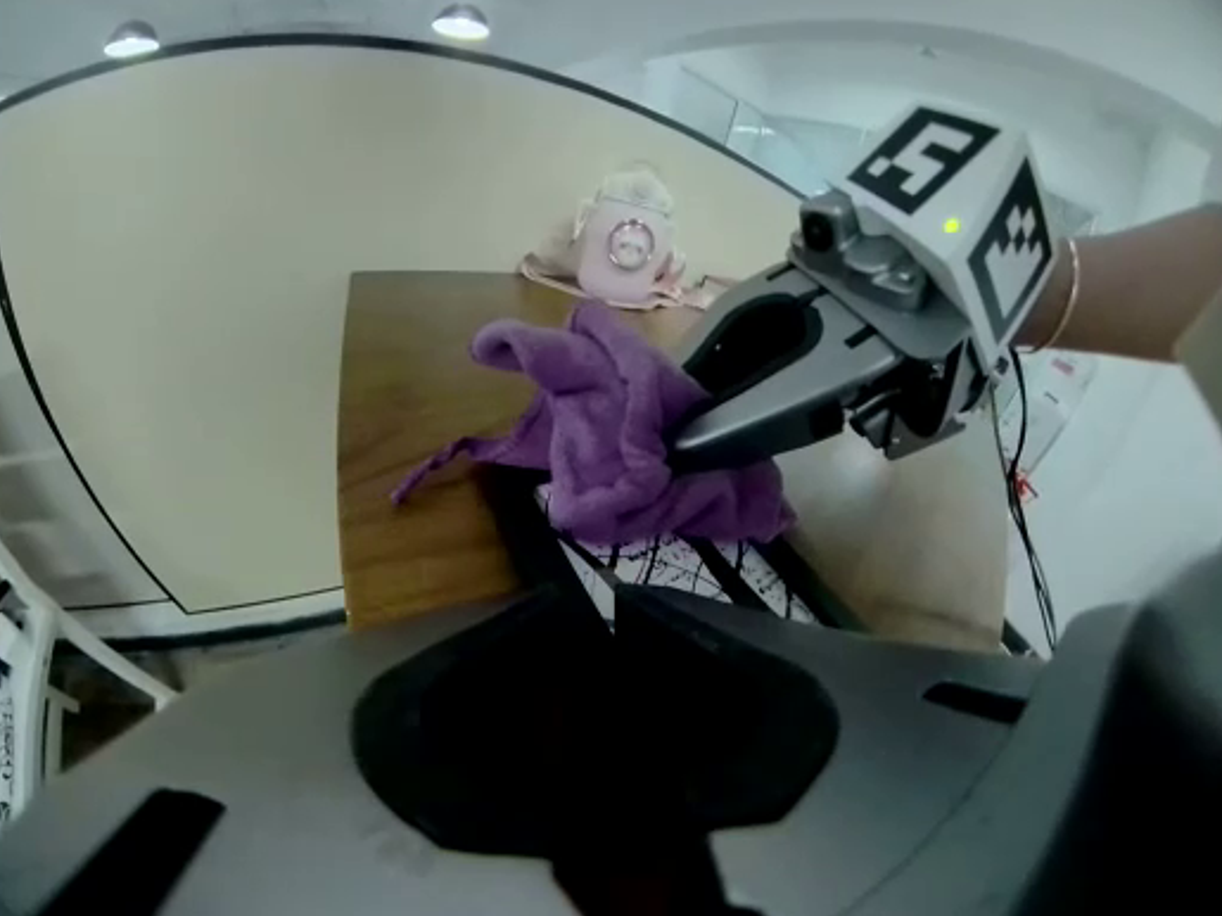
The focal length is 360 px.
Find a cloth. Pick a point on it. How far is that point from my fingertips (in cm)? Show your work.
Where the fingertips would meet: at (602, 579), depth: about 11.0 cm
Cloth: at (606, 406), depth: about 14.1 cm
Forward = object depth - fingertip depth = 14.1 - 11.0 = 3.1 cm
Right of the fingertips: about 0.3 cm
Down from the fingertips: about -5.7 cm
Straight-line distance = sqrt(forward^2 + right^2 + down^2) = sqrt(3.1^2 + 0.3^2 + (-5.7)^2) = 6.5 cm
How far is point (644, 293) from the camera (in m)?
0.440
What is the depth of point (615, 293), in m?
0.426
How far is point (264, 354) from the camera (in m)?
0.365
